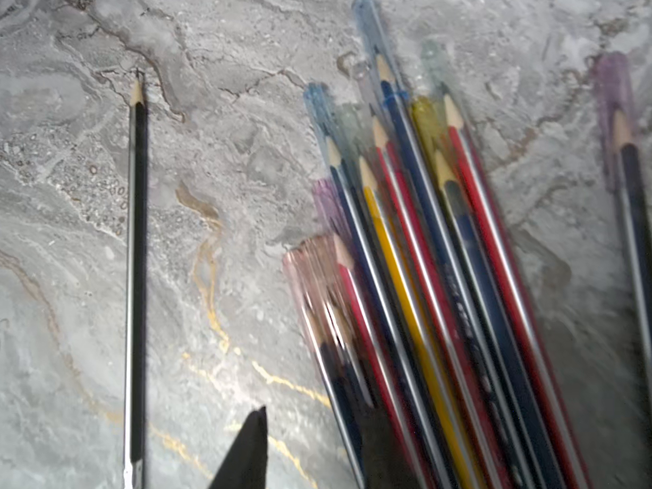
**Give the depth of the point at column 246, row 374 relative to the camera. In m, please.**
Around 0.149 metres.

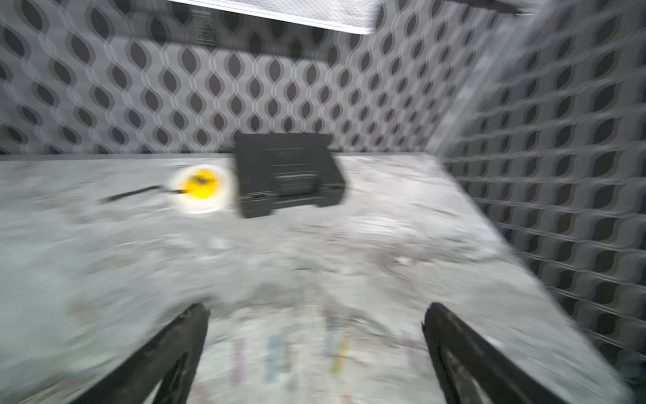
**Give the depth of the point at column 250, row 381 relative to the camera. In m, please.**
Around 0.286 metres.

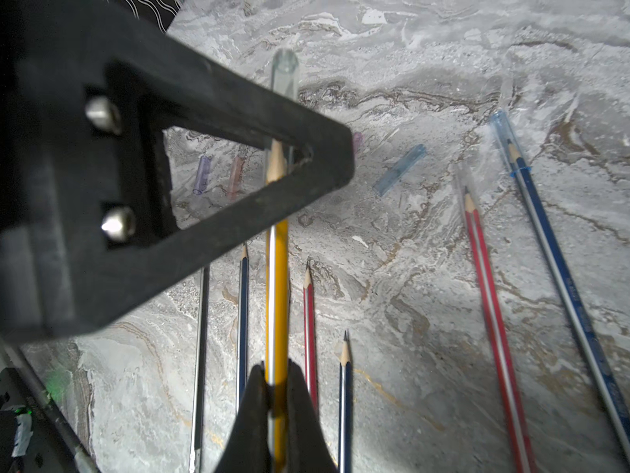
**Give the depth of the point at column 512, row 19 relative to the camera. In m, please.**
Around 0.239 metres.

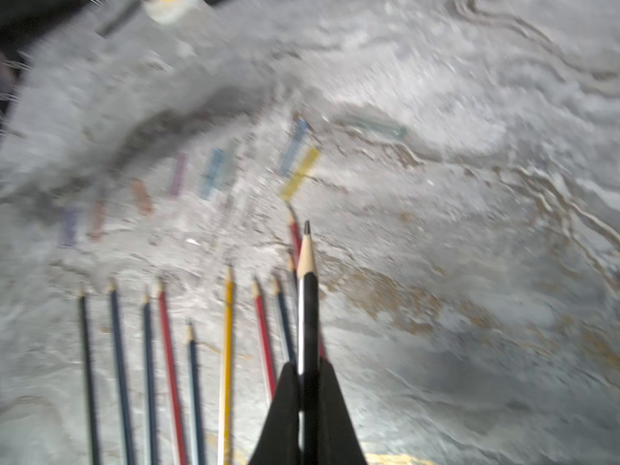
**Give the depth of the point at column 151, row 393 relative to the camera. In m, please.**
Around 0.228 metres.

